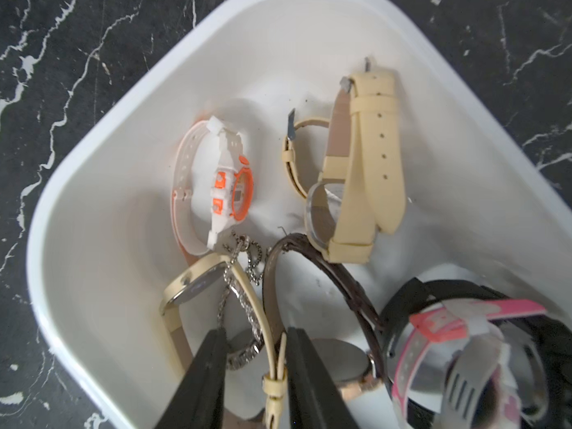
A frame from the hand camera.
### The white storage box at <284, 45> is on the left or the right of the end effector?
Right for the white storage box at <284, 45>.

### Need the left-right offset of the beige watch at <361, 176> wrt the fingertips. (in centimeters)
Estimate: 3.8 centimeters right.

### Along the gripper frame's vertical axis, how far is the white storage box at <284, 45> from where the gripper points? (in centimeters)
The gripper should go 8.5 centimeters up.

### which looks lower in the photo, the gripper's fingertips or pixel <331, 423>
In the photo, pixel <331, 423> appears lower than the gripper's fingertips.

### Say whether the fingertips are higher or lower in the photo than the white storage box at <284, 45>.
The fingertips are lower in the photo.

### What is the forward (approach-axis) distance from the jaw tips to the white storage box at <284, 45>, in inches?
3.2 inches ahead.

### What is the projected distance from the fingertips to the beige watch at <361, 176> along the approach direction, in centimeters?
That'd be 3.4 centimeters.

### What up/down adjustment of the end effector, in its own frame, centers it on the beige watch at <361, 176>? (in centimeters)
You'd move 4.3 centimeters up.

